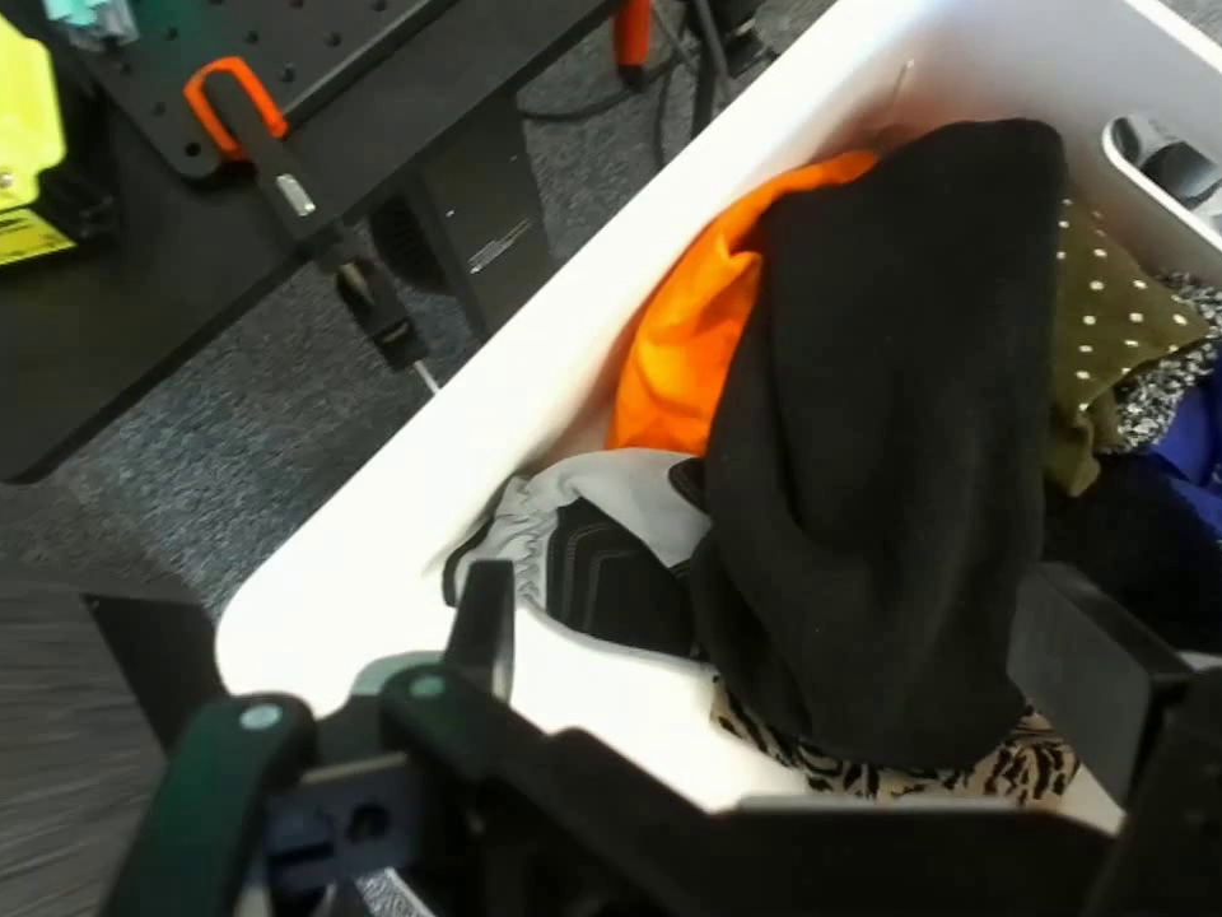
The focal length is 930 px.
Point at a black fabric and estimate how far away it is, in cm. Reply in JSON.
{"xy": [868, 552], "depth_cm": 35.0}
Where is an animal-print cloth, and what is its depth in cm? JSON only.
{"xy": [1026, 772], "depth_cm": 39.6}
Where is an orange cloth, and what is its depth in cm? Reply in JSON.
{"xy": [698, 307], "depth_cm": 39.2}
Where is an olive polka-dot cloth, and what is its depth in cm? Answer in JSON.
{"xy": [1123, 322], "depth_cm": 34.8}
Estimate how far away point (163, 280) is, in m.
0.398
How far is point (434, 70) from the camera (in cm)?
41.1
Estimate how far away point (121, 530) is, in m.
1.176
